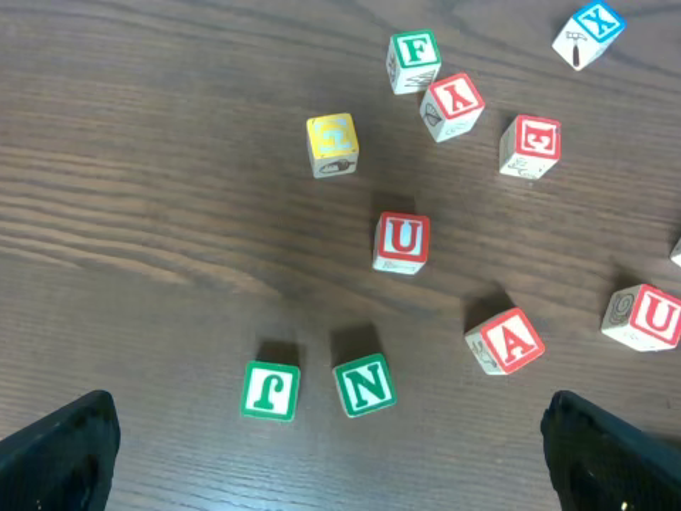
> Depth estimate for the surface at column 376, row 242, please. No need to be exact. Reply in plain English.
I'd say 295 millimetres.
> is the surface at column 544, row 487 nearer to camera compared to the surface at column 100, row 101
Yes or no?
yes
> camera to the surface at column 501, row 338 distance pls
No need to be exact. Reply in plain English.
Roughly 272 millimetres.
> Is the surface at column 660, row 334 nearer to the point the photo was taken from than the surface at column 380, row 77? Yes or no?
yes
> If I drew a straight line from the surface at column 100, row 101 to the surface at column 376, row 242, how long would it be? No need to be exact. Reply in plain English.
approx 232 millimetres
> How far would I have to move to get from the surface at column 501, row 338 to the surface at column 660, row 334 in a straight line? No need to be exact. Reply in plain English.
It's about 97 millimetres.
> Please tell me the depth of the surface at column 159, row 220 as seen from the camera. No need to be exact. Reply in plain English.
About 312 millimetres.
